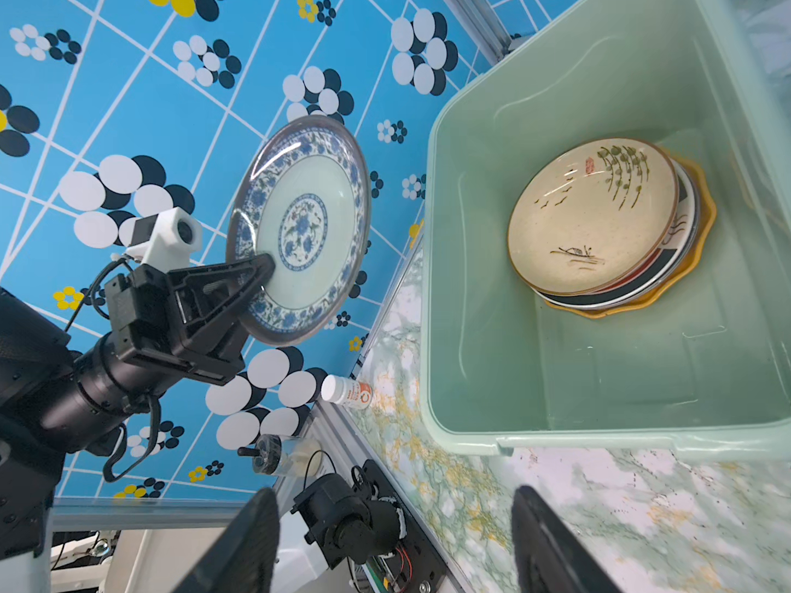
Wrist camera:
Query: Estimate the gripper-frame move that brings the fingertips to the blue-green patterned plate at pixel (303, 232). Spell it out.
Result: Left six centimetres / up one centimetre / forward twenty centimetres.
